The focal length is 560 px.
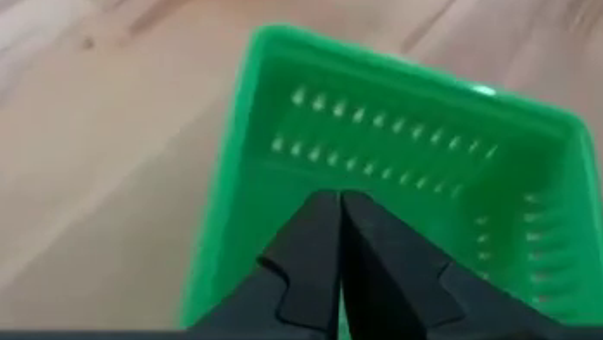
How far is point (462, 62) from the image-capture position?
11.15 inches

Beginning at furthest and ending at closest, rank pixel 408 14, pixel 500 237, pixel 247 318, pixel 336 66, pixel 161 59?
pixel 408 14, pixel 161 59, pixel 500 237, pixel 336 66, pixel 247 318

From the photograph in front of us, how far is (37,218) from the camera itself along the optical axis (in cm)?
19.3

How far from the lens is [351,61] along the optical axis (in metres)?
0.18

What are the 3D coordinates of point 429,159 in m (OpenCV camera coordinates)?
(0.047, -0.004, 0.208)

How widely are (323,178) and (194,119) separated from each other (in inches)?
2.28

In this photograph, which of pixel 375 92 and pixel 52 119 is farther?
pixel 52 119

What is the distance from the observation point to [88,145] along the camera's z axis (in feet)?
0.69

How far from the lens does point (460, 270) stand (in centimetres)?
7.2

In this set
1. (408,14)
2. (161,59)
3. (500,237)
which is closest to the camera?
(500,237)

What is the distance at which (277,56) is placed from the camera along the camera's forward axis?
176 millimetres

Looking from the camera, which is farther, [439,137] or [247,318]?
[439,137]

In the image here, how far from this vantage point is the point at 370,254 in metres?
0.08

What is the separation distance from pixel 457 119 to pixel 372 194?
46 mm

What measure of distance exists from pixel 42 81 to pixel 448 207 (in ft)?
0.55

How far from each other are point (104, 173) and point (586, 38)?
0.28m

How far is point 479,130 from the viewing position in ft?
0.63

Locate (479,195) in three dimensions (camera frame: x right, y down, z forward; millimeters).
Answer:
(67, 9, 213)

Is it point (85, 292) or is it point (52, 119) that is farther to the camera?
point (52, 119)

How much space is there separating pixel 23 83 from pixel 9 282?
7.7 centimetres

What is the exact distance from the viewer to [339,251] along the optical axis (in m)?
0.08

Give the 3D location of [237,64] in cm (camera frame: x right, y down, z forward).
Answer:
(-2.8, -4.7, 24.4)

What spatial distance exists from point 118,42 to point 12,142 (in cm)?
6.0
